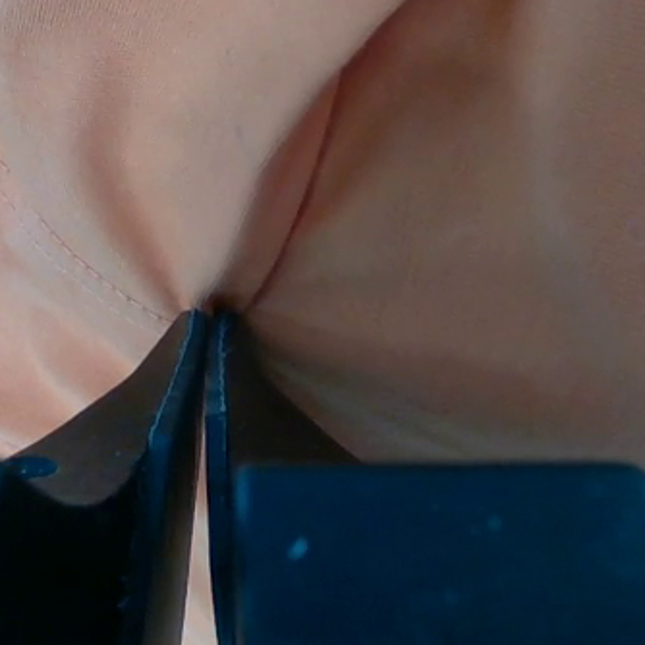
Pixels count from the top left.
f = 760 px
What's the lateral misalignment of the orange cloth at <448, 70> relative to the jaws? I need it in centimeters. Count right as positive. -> 3.3
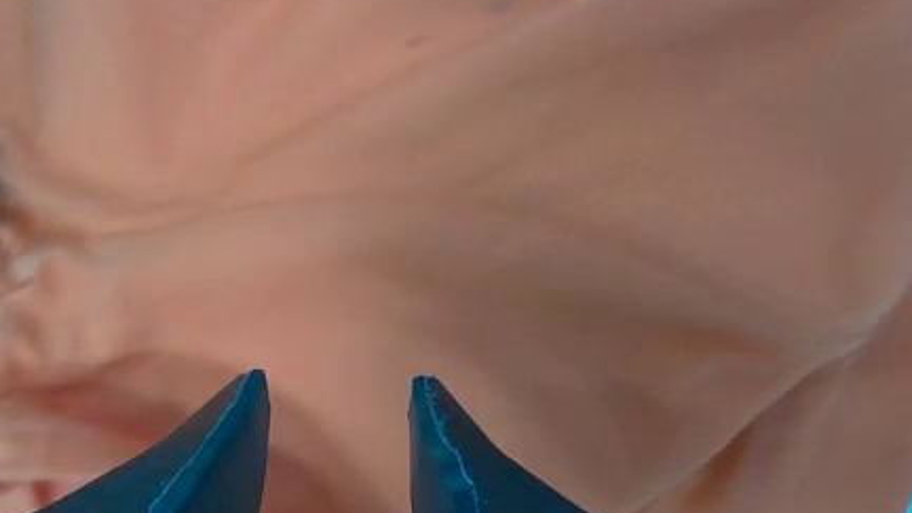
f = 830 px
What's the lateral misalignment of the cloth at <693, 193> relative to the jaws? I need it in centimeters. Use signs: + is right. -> 6.7
